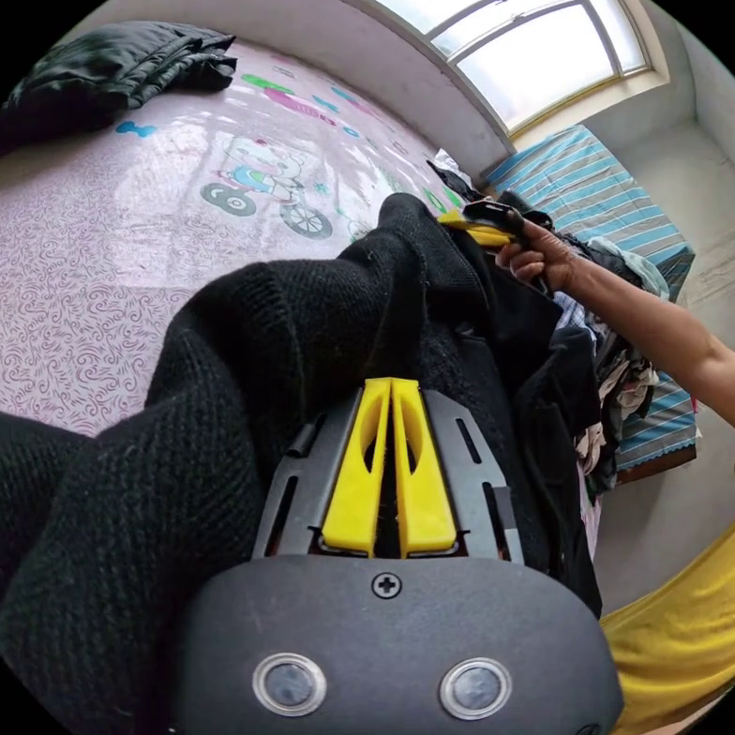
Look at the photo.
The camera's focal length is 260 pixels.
Depth reading at the spot at (289, 231) in centimeters?
Answer: 21.7 centimetres.
Estimate the true distance between the spot at (289, 231) and the spot at (351, 204). Answer in centimeters.
Answer: 13.7 centimetres.
The spot at (360, 513) is how far from the spot at (207, 277) in centimeters?
Answer: 17.0 centimetres.
How far away from the viewer does the spot at (360, 513) sit in centimeters?
Answer: 6.4 centimetres.
Relative to the camera, is the spot at (351, 204) farther off than the spot at (306, 616)? Answer yes or no.
Answer: Yes.
In terms of distance to the camera, which is greater: the spot at (207, 277) or the spot at (332, 506)?
Answer: The spot at (207, 277).
Estimate the camera's range to the spot at (162, 332). Answer in centimeters.
Answer: 12.3 centimetres.
